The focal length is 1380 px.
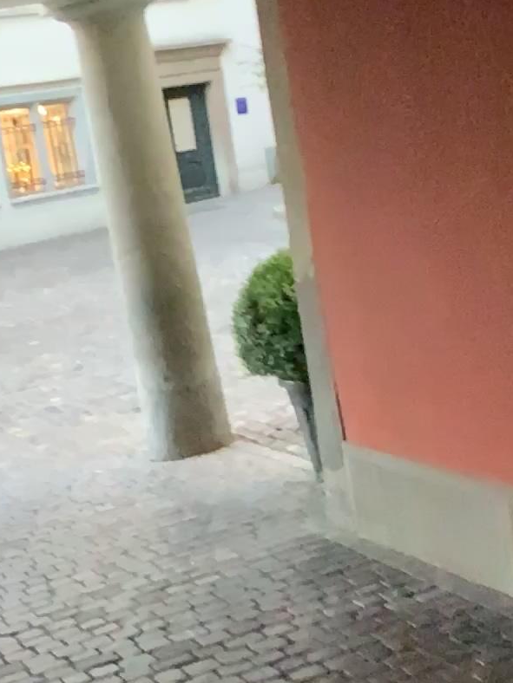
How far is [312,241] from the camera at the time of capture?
4734 millimetres

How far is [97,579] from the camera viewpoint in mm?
4816

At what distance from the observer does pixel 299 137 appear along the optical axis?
4667 millimetres

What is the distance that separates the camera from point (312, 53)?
4.46 meters

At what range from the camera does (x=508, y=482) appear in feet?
12.9
